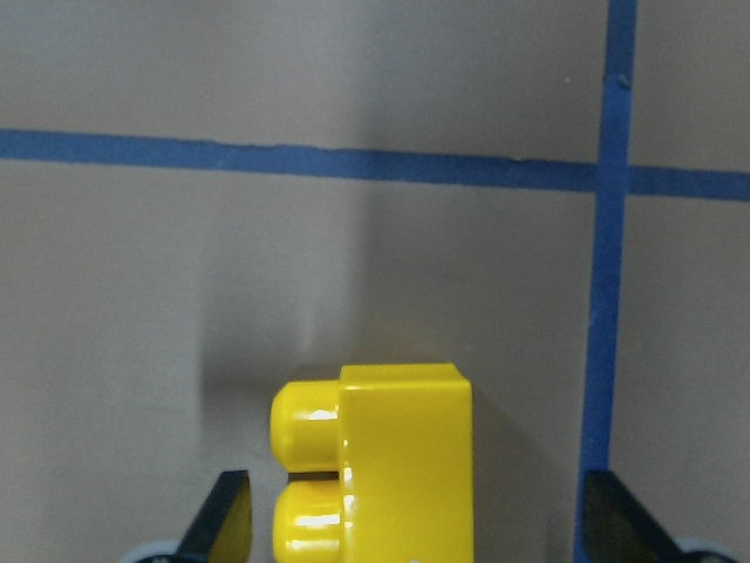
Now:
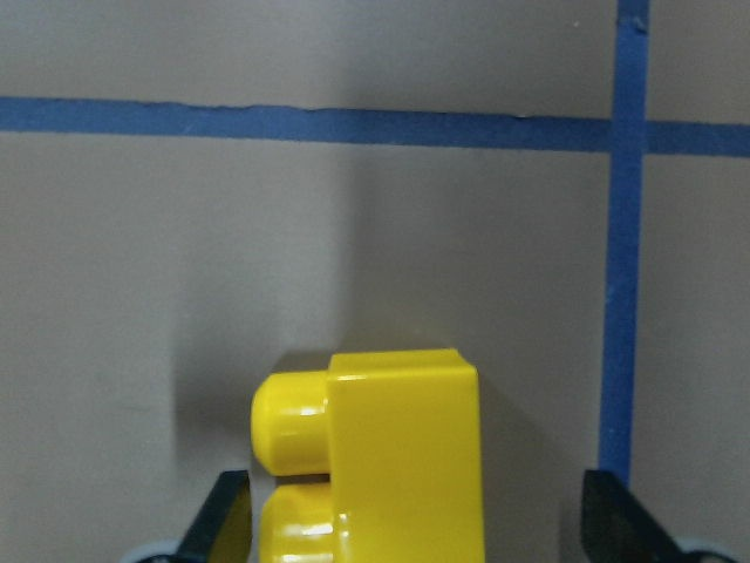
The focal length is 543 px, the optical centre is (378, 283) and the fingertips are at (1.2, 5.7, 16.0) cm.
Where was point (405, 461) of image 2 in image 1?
[405, 462]
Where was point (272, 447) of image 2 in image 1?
[288, 446]
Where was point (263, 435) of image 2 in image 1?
[280, 436]
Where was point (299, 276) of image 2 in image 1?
[315, 295]
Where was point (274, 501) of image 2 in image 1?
[288, 494]
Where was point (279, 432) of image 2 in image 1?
[295, 433]
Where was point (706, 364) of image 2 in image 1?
[678, 383]
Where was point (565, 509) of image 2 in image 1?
[549, 513]
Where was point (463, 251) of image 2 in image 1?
[462, 276]
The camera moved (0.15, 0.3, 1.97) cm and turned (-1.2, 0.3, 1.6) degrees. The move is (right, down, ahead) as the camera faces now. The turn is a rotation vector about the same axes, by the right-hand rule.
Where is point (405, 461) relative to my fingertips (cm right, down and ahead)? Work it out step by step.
Same point in image 1: (405, 462)
Lens distortion: small
Corrected for the turn = (405, 462) rotated by (1.2, -0.3, -1.6) degrees = (407, 449)
Parallax in y = 449 - 461 = -12 px
Pixels from centre = 449 - 283 = 166 px
Depth = (focal length * move down - pixels from centre * move ahead) / parallax = (543 * 0.3 - 166 * 1.97) / (-12) = (162.9 - 327.02) / (-12) = -164.12 / (-12) = 13.7 cm
Right of the camera = (x - centre x) * depth / focal length = (405 - 378) * 13.7 / 543 = 0.7 cm
Down from the camera = (y - centre y) * depth / focal length = (461 - 283) * 13.7 / 543 = 4.5 cm
Offset = (right, down, depth) - fingertips = (0.7, 4.5, 13.7) - (1.2, 5.7, 16.0) = (-0.5, -1.2, -2.3) cm
If I closed now, would that point be between the fingertips? maybe
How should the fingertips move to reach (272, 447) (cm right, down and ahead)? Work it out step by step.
Same point in image 1: (288, 446)
Lens distortion: small
Corrected for the turn = (288, 446) rotated by (1.2, -0.3, -1.6) degrees = (290, 436)
Parallax in x = 290 - 272 = 18 px
Pixels from centre = 290 - 378 = -88 px
Depth = (focal length * move right - pixels from centre * move ahead) / parallax = (543 * 0.15 - (-88) * 1.97) / 18 = (81.45 - (-173.36)) / 18 = 254.81 / 18 = 14.2 cm
Right of the camera = (x - centre x) * depth / focal length = (272 - 378) * 14.2 / 543 = -2.8 cm
Down from the camera = (y - centre y) * depth / focal length = (447 - 283) * 14.2 / 543 = 4.3 cm
Offset = (right, down, depth) - fingertips = (-2.8, 4.3, 14.2) - (1.2, 5.7, 16.0) = (-4.0, -1.4, -1.8) cm
If I closed now, would that point be between the fingertips? maybe
